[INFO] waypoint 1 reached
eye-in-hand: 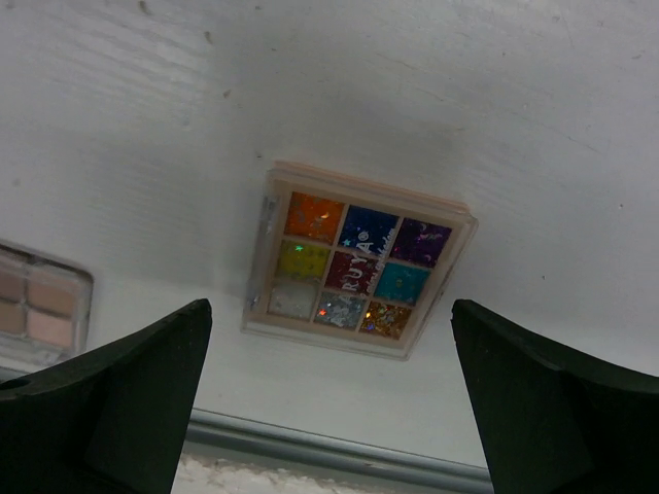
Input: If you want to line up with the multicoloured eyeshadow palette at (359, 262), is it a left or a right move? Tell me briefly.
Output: Right.
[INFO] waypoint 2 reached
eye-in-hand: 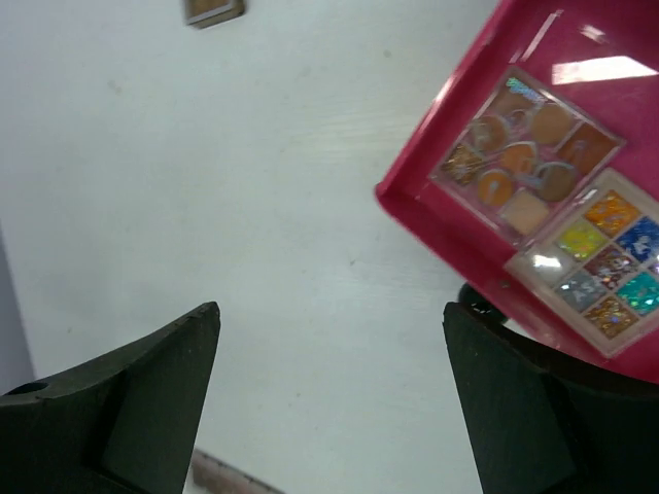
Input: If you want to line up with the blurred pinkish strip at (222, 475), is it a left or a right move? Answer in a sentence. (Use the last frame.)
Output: I'd say left.
